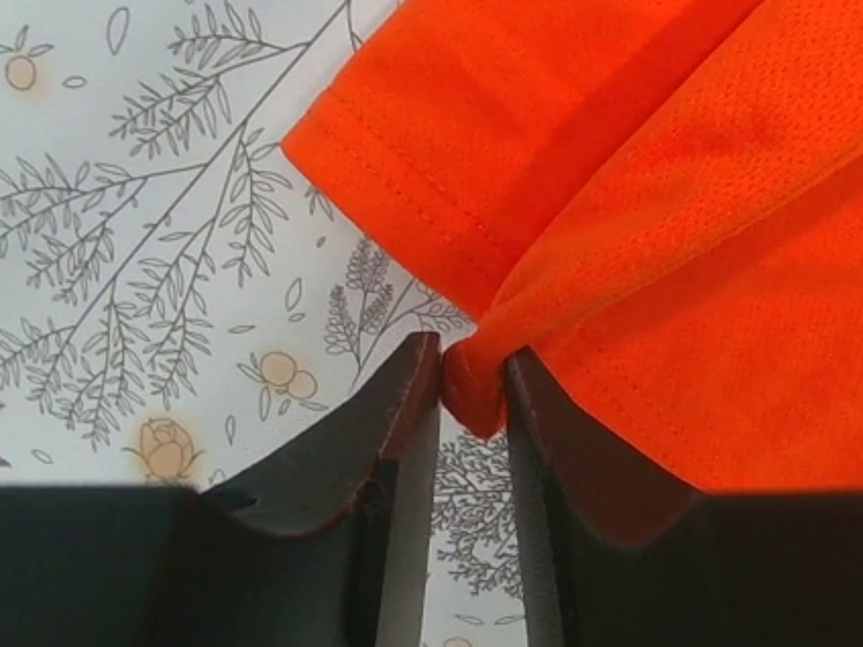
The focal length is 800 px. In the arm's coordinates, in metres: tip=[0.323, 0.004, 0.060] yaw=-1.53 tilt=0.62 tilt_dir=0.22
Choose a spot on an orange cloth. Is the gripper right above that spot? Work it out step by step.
Orange cloth: pixel (750, 121)
Spot straight below the gripper: (467, 356)
Error right in the image: about 0.051 m
Error up in the image: about 0.043 m
Image right, in the arm's axes = (cos(yaw), sin(yaw)) = (cos(-1.53), sin(-1.53)) = (0.041, -0.999)
Image up, in the arm's axes = (-sin(yaw), cos(yaw)) = (0.999, 0.041)
Move = error right * image right + error up * image up = 0.051 * (0.041, -0.999) + 0.043 * (0.999, 0.041) = (0.045, -0.049) m
New position = tip + move = (0.323, 0.004) + (0.045, -0.049) = (0.368, -0.045) m
Distance to move = sqrt(0.045^2 + (-0.049)^2) = 0.067 m
Lined up (within 0.02 m)? 0.067 >= 0.02, so no
